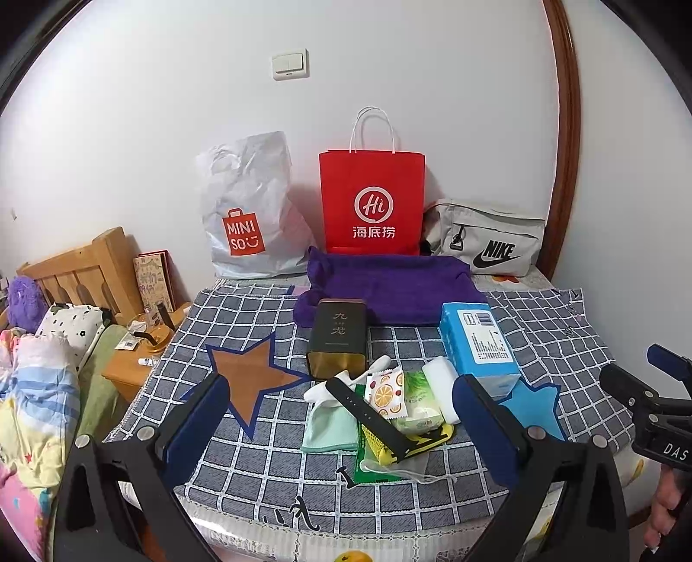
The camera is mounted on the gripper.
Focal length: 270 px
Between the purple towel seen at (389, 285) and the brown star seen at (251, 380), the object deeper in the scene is the purple towel.
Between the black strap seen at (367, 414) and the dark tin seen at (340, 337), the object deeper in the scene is the dark tin.
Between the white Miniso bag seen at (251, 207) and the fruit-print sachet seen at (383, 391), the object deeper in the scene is the white Miniso bag.
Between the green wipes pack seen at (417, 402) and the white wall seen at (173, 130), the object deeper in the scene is the white wall.
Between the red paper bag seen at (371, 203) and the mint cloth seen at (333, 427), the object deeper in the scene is the red paper bag.
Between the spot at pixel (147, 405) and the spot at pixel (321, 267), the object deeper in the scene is the spot at pixel (321, 267).
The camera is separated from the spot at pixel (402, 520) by 204 mm.
